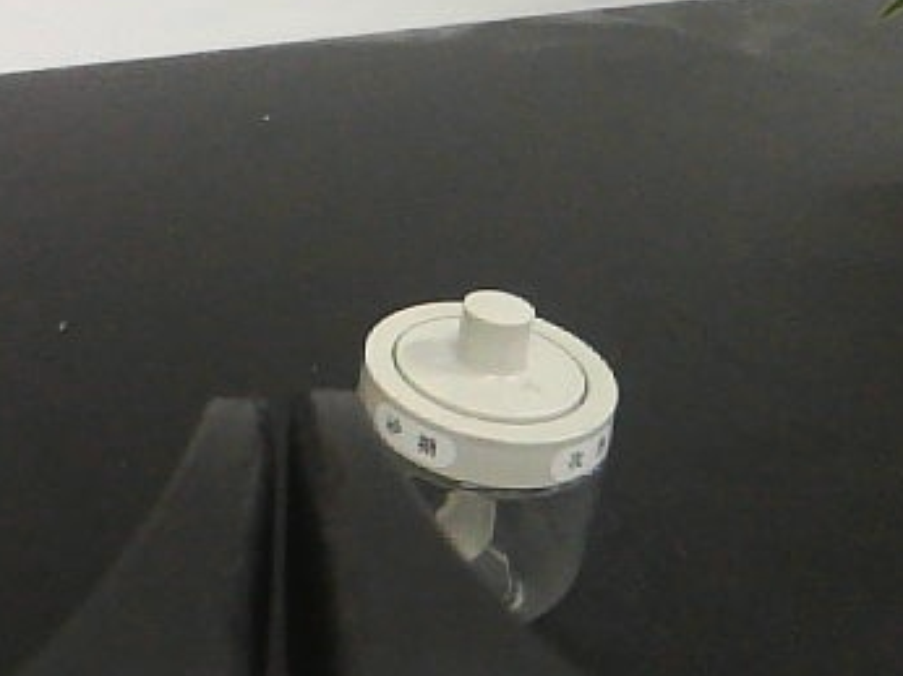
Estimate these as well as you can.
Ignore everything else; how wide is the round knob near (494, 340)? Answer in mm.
20 millimeters
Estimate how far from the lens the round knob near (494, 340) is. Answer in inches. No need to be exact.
15 inches
